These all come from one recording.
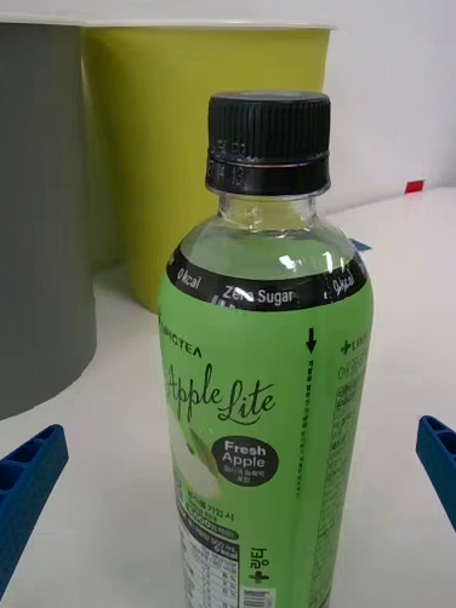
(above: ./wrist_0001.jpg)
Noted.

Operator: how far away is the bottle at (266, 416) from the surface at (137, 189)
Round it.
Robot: approx. 28 centimeters
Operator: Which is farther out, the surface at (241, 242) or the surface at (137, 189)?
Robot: the surface at (137, 189)
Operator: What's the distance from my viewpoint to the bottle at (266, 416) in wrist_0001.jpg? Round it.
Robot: approx. 12 centimeters
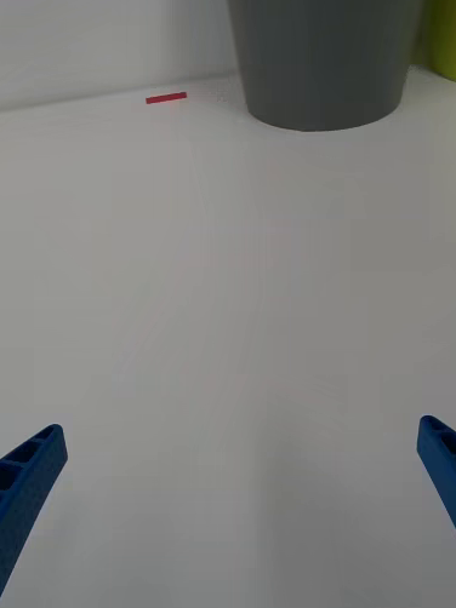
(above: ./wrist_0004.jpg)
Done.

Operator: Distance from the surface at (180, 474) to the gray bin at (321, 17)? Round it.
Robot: approx. 35 centimeters
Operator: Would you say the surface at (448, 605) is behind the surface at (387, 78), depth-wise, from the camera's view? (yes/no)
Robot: no
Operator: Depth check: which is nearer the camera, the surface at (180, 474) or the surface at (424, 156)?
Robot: the surface at (180, 474)
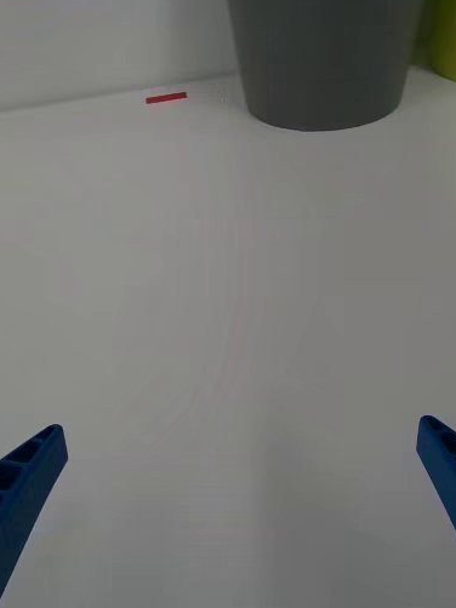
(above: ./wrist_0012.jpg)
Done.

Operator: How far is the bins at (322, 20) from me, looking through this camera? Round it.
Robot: approx. 36 centimeters
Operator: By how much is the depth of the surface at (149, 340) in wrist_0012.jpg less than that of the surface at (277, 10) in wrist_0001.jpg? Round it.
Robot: 24 centimeters
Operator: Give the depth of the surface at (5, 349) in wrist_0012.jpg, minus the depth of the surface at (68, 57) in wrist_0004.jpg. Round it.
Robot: -25 centimeters
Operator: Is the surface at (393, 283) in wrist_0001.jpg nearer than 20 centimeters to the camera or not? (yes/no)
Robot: no
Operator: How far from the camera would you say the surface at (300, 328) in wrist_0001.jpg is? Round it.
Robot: approx. 11 centimeters
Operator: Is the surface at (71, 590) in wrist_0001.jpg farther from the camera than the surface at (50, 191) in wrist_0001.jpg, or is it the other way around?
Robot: the surface at (50, 191) in wrist_0001.jpg
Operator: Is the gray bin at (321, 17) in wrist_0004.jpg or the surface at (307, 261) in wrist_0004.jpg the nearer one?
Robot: the surface at (307, 261) in wrist_0004.jpg
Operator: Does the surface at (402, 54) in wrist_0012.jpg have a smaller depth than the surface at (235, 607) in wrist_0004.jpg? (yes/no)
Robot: no
